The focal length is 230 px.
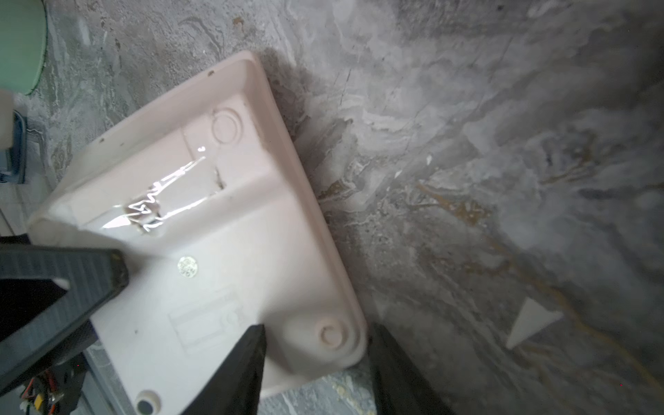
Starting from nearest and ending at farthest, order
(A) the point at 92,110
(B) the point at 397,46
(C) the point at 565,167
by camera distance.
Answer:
(C) the point at 565,167
(B) the point at 397,46
(A) the point at 92,110

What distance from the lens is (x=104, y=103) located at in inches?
7.81

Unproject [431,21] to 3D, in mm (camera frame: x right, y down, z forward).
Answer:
(44, -67, 91)

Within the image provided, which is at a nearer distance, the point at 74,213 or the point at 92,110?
the point at 74,213

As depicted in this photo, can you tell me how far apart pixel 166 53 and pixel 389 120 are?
16.3 cm

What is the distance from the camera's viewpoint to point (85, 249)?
0.09 m

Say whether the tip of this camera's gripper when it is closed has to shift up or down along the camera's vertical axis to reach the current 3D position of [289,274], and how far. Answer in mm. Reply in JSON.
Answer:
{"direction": "up", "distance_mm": 25}

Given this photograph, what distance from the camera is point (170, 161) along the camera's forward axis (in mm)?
87

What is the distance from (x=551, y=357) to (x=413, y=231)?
0.183 feet

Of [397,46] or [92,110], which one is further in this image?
[92,110]

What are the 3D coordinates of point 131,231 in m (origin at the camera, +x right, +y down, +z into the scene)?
(-0.077, 0.010, 0.095)

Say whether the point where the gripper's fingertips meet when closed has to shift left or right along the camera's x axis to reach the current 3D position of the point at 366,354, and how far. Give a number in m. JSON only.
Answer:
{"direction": "right", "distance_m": 0.020}

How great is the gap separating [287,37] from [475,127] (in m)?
0.10

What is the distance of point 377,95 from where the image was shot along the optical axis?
3.93 inches

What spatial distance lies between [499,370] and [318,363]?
2.58 inches

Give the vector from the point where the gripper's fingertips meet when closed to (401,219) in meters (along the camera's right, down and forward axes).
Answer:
(0.034, -0.045, 0.001)

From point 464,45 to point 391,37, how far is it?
28mm

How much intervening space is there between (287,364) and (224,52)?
0.518 ft

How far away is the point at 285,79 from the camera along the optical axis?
120 mm

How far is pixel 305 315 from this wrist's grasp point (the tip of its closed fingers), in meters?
0.01

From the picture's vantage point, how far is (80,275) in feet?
0.30

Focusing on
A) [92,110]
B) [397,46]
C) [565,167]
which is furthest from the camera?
[92,110]

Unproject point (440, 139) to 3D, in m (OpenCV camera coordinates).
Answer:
(0.047, -0.024, 0.090)

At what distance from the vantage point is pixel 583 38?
0.238ft

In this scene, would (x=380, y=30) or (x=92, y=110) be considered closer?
(x=380, y=30)

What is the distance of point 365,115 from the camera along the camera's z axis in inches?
4.02

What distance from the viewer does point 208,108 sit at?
0.09 m
